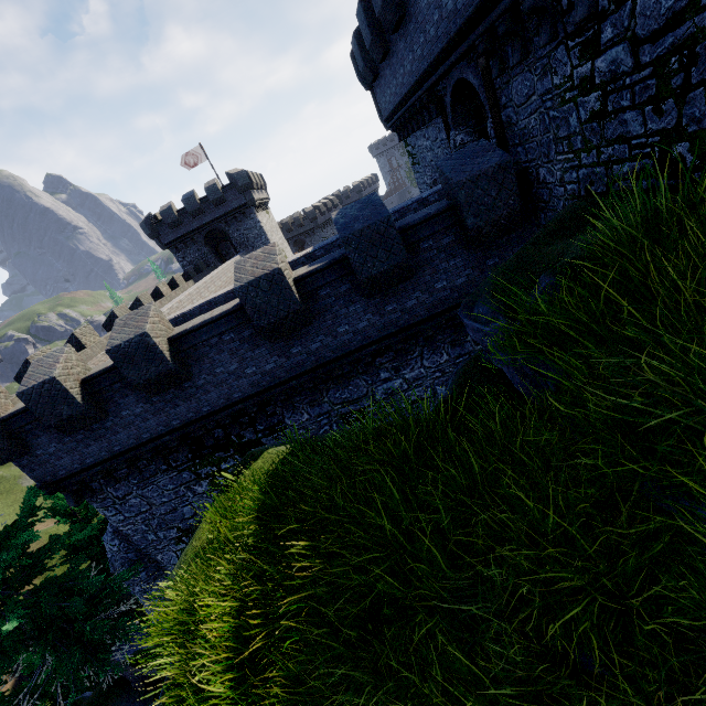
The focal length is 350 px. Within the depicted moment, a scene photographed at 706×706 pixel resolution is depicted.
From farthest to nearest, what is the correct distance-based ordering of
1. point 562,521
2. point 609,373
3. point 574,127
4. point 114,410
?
point 114,410
point 574,127
point 562,521
point 609,373

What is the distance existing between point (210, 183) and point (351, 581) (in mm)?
38357

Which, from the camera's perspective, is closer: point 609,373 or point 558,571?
point 609,373

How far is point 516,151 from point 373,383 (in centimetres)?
749

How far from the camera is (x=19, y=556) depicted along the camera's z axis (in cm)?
993

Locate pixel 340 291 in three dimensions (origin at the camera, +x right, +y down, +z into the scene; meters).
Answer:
(-0.35, -1.69, 9.72)

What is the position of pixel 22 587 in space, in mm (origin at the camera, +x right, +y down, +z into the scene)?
(-10493, 7445, 11211)

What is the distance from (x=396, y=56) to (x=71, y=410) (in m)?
16.0

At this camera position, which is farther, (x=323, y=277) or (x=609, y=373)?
(x=323, y=277)

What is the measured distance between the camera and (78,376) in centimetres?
1034

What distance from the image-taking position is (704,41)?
416cm

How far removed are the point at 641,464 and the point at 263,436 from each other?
11.3 metres

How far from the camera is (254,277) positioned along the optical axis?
8938 millimetres

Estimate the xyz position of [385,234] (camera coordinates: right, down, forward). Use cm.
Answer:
(80, -291, 866)

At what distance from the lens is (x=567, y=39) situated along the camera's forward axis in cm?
600

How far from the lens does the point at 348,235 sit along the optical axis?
8617mm

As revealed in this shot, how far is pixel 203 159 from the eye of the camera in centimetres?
3516

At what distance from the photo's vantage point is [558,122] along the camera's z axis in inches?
278

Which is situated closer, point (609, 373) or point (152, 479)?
point (609, 373)

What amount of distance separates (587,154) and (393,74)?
10860 mm

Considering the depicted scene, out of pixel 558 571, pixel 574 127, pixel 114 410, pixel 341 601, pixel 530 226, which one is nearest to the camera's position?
pixel 558 571

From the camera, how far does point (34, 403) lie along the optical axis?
391 inches

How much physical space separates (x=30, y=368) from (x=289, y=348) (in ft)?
25.1
